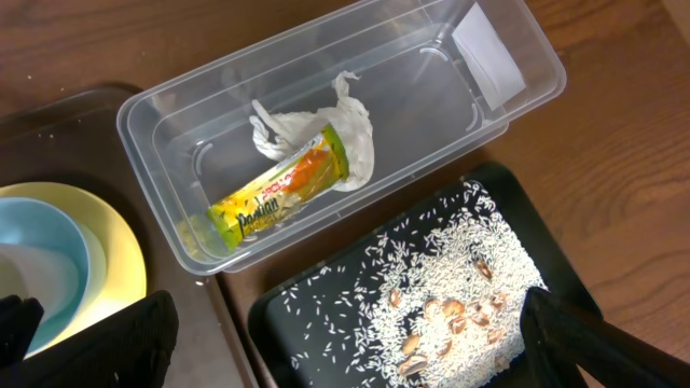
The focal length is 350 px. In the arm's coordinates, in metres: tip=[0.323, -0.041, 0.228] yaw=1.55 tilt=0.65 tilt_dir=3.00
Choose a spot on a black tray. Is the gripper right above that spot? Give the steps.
Black tray: pixel (272, 328)
Where the gripper would land: (319, 284)
Gap right in the picture ~ -0.041 m
Gap up in the picture ~ -0.040 m
Picture right, in the arm's axes = (cos(yaw), sin(yaw)) = (cos(1.55), sin(1.55)) = (0.021, 1.000)
Picture up, in the arm's axes = (-sin(yaw), cos(yaw)) = (-1.000, 0.021)
Move = gap right * picture right + gap up * picture up = -0.041 * (0.021, 1.000) + (-0.040) * (-1.000, 0.021) = (0.039, -0.042) m
New position = tip + move = (0.323, -0.041) + (0.039, -0.042) = (0.362, -0.083) m
Length of the move = sqrt(0.039**2 + (-0.042)**2) = 0.057 m
Lined up (within 0.02 m)? 0.057 >= 0.02, so no
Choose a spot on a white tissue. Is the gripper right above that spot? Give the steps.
White tissue: pixel (295, 127)
Where the gripper would land: (319, 284)
Gap right in the picture ~ -0.025 m
Gap up in the picture ~ 0.139 m
Picture right, in the arm's axes = (cos(yaw), sin(yaw)) = (cos(1.55), sin(1.55)) = (0.021, 1.000)
Picture up, in the arm's axes = (-sin(yaw), cos(yaw)) = (-1.000, 0.021)
Move = gap right * picture right + gap up * picture up = -0.025 * (0.021, 1.000) + 0.139 * (-1.000, 0.021) = (-0.140, -0.022) m
New position = tip + move = (0.323, -0.041) + (-0.140, -0.022) = (0.183, -0.063) m
Length of the move = sqrt((-0.140)**2 + (-0.022)**2) = 0.142 m
Lined up (within 0.02 m)? 0.142 >= 0.02, so no
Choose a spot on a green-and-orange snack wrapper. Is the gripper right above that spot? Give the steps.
Green-and-orange snack wrapper: pixel (276, 194)
Where the gripper would land: (319, 284)
Gap right in the picture ~ -0.040 m
Gap up in the picture ~ 0.077 m
Picture right, in the arm's axes = (cos(yaw), sin(yaw)) = (cos(1.55), sin(1.55)) = (0.021, 1.000)
Picture up, in the arm's axes = (-sin(yaw), cos(yaw)) = (-1.000, 0.021)
Move = gap right * picture right + gap up * picture up = -0.040 * (0.021, 1.000) + 0.077 * (-1.000, 0.021) = (-0.078, -0.038) m
New position = tip + move = (0.323, -0.041) + (-0.078, -0.038) = (0.245, -0.079) m
Length of the move = sqrt((-0.078)**2 + (-0.038)**2) = 0.087 m
Lined up (within 0.02 m)? 0.087 >= 0.02, so no
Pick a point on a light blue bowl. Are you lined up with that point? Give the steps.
Light blue bowl: pixel (37, 226)
Where the gripper would land: (319, 284)
Gap right in the picture ~ -0.219 m
Gap up in the picture ~ 0.042 m
Picture right, in the arm's axes = (cos(yaw), sin(yaw)) = (cos(1.55), sin(1.55)) = (0.021, 1.000)
Picture up, in the arm's axes = (-sin(yaw), cos(yaw)) = (-1.000, 0.021)
Move = gap right * picture right + gap up * picture up = -0.219 * (0.021, 1.000) + 0.042 * (-1.000, 0.021) = (-0.047, -0.218) m
New position = tip + move = (0.323, -0.041) + (-0.047, -0.218) = (0.276, -0.259) m
Length of the move = sqrt((-0.047)**2 + (-0.218)**2) = 0.223 m
Lined up (within 0.02 m)? 0.223 >= 0.02, so no
